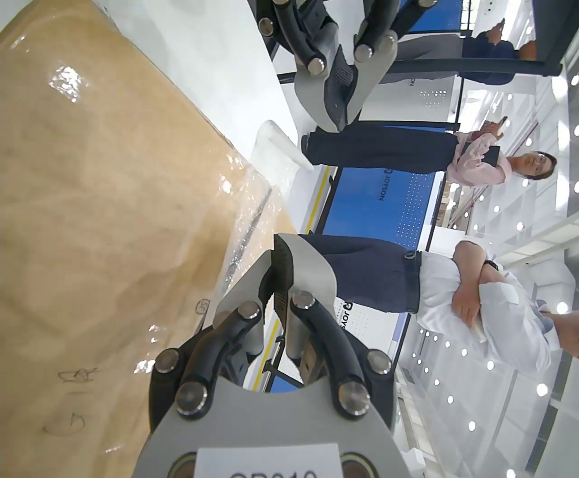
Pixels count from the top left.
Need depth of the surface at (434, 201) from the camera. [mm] Estimated at 1676 millimetres.
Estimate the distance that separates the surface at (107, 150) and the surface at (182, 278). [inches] Somewhere around 3 inches.
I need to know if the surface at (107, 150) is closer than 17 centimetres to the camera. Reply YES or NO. YES
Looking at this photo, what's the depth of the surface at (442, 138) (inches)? 42 inches or so.
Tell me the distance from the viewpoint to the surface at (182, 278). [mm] I'd estimate 129 millimetres.
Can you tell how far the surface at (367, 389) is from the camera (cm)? 6 centimetres, roughly.
